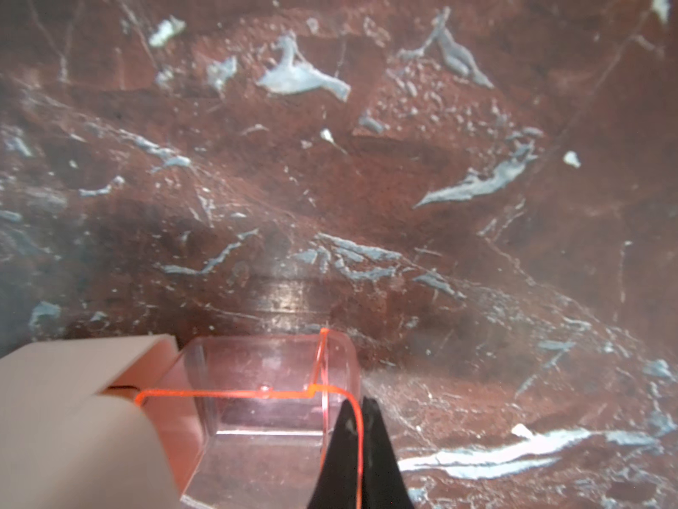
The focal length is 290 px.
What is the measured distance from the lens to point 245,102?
86mm

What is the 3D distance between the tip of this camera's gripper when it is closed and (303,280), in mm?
46

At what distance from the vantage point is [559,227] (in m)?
0.089

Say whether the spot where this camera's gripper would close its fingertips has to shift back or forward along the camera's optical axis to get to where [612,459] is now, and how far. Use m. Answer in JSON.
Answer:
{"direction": "forward", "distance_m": 0.020}

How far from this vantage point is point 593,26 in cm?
7.3

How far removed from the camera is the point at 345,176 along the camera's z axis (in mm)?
90

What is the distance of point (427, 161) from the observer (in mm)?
87

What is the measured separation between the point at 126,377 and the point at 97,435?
0.073 ft

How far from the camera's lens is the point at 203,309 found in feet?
0.356

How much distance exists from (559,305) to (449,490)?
92 mm

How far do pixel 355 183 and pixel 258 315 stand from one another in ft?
0.187

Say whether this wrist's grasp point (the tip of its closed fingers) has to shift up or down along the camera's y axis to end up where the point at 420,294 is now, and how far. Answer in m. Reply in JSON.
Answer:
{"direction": "up", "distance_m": 0.036}

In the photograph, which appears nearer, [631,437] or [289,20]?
[289,20]

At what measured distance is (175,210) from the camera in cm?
9.8

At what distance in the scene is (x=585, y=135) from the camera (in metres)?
0.081

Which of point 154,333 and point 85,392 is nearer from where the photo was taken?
point 85,392

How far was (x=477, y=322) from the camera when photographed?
4.00 inches

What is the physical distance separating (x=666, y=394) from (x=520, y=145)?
112 mm

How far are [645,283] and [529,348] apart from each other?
4.3 centimetres

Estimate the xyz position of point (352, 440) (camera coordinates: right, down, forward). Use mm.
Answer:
(4, 45, 75)

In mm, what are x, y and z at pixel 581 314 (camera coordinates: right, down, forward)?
(87, 20, 97)

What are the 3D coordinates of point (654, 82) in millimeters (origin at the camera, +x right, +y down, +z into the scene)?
(90, -46, 75)

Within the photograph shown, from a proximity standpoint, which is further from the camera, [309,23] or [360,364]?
[360,364]

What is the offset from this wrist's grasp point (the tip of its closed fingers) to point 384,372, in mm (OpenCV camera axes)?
(11, -7, 16)

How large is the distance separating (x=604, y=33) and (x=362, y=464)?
124mm
